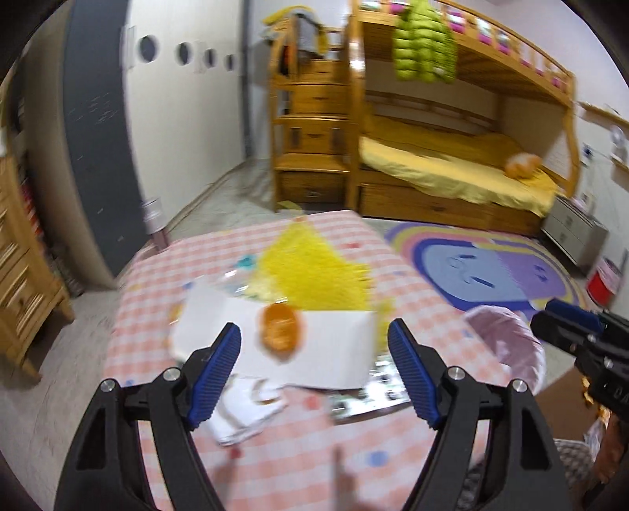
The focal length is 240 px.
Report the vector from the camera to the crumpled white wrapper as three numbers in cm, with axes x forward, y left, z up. [17.4, 5.6, -12.2]
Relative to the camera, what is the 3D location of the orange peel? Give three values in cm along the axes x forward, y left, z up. [21.4, 3.0, -5.7]
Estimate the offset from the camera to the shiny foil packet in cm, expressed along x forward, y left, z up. [18.8, -4.9, -10.8]
